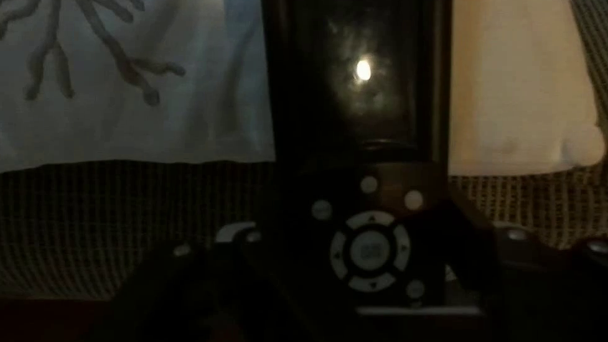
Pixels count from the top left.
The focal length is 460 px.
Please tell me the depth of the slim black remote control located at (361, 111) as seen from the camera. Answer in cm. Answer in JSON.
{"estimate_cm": 13.9}
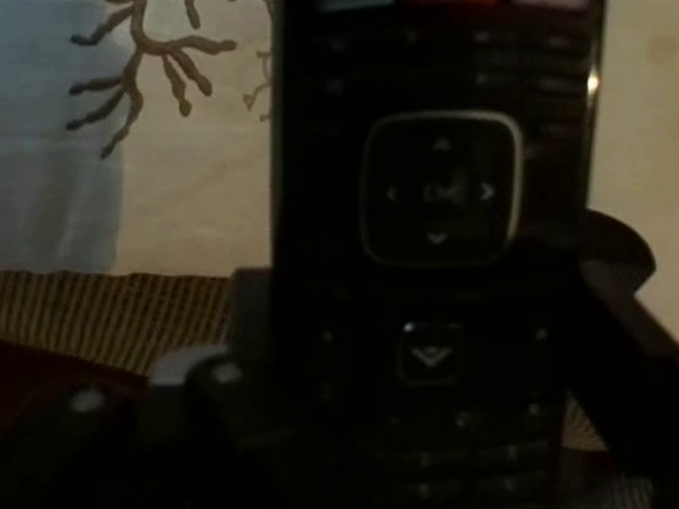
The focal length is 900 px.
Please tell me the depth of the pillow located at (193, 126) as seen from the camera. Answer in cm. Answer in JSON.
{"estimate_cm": 31.9}
